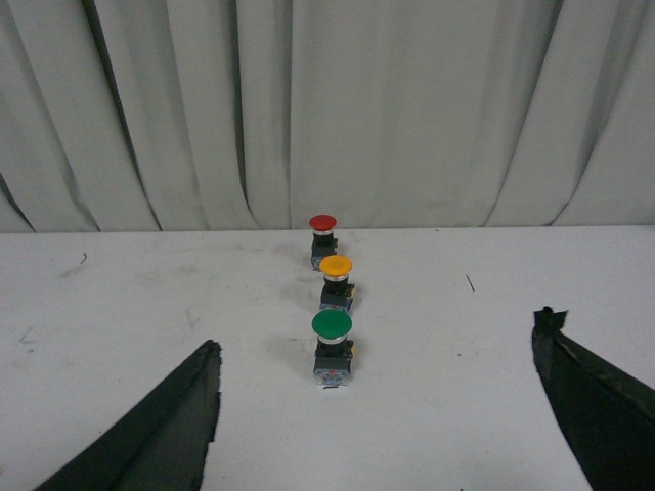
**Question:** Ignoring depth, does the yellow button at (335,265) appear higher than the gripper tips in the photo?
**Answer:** yes

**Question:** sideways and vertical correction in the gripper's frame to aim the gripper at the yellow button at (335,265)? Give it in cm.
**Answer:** left 0.1cm / down 18.1cm

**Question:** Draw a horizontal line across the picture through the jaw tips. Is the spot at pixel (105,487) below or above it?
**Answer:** below

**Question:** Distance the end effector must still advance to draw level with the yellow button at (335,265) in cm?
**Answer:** 32.3cm

